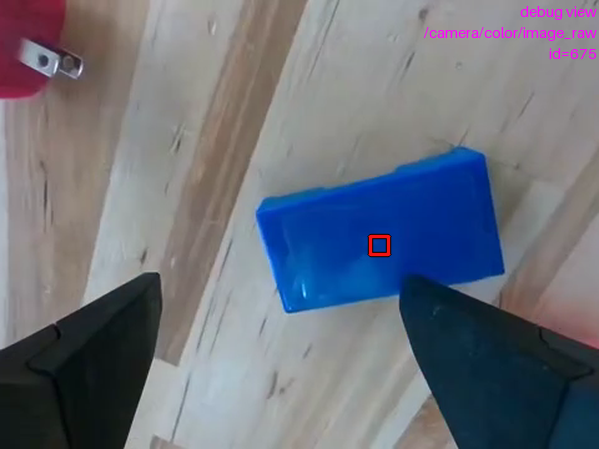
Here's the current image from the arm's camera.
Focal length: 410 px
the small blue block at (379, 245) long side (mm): 61
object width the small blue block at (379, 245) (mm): 34
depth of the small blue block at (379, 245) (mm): 111
